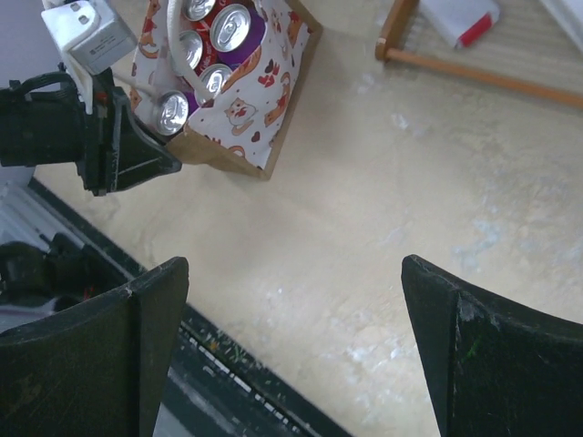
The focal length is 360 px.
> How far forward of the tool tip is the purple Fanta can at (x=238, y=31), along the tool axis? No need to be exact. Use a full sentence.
The gripper's remaining advance to be level with the purple Fanta can at (x=238, y=31) is 0.31 m.
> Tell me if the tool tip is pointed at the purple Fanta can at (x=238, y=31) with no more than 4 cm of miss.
nope
